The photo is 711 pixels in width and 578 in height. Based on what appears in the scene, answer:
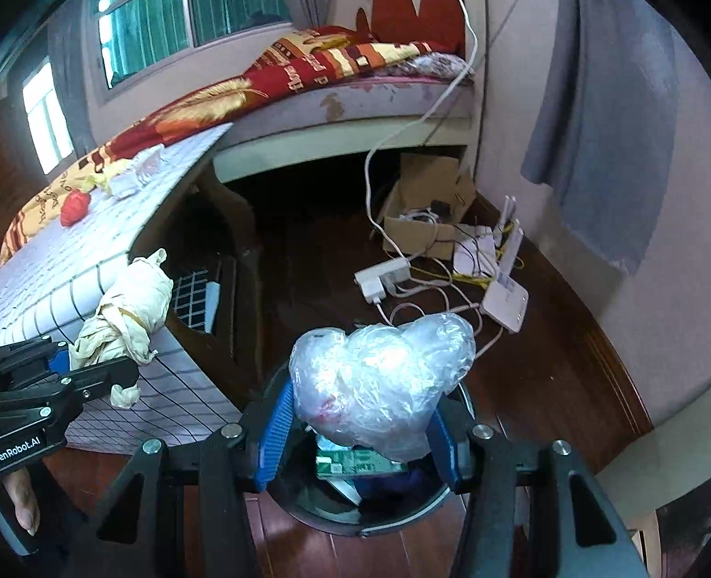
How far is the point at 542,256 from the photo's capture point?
2.166ft

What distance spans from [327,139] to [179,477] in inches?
30.64

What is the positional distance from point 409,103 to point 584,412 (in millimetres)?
888

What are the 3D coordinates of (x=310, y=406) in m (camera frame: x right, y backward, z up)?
(-0.017, -0.097, -0.044)

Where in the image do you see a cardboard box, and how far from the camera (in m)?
(425, 204), 0.917 m

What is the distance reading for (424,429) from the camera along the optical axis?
0.300 feet

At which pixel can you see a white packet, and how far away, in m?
(137, 172), 0.265 m

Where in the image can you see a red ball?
[76, 208]

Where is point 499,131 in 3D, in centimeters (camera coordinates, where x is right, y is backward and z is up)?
(43.5, -67.7, 48.8)

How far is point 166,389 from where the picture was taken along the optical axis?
0.27m

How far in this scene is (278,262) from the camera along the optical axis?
0.83 metres

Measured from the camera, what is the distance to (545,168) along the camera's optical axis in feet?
1.34

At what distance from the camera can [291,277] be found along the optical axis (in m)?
0.78

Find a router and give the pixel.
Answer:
[505, 300]

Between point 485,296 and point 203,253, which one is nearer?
point 485,296

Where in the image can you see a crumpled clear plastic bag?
[384,382]

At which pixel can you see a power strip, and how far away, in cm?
(382,277), 67.4 cm

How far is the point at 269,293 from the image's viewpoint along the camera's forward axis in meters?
0.74

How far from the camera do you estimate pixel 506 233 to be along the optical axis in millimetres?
765

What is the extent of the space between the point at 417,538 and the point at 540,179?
0.69 m

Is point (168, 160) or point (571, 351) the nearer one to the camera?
point (168, 160)

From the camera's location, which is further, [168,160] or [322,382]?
[168,160]

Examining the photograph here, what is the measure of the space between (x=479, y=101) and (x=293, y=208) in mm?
784
